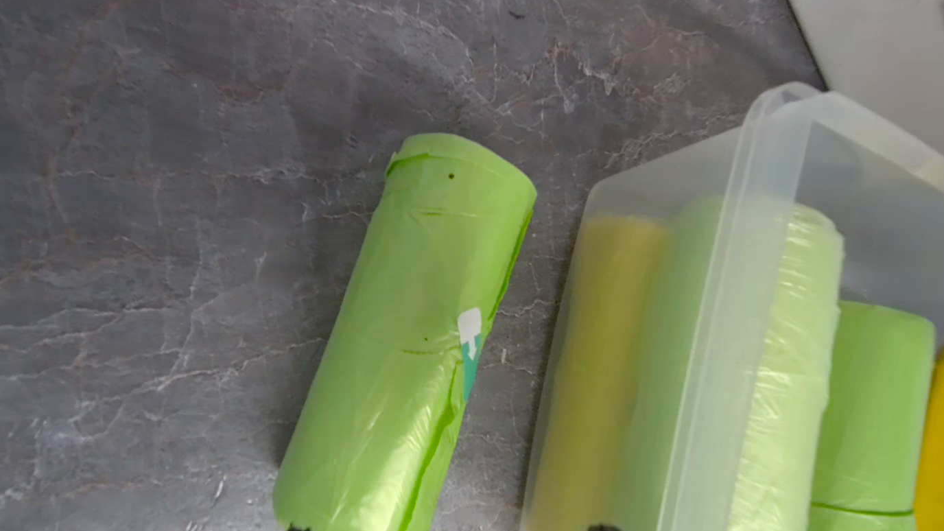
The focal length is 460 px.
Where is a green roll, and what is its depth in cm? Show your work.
Location: (363, 472)
Edge pixels: (334, 327), (474, 374)
Apparent size = sqrt((474 - 334)^2 + (374 - 327)^2) = 148 px
True size ≈ 4.6 cm
Depth = focal length * true size / apparent size = 460 * 4.6 / 148 = 14.3 cm
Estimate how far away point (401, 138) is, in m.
0.178
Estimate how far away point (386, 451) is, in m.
0.135
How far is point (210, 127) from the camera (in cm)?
15.2
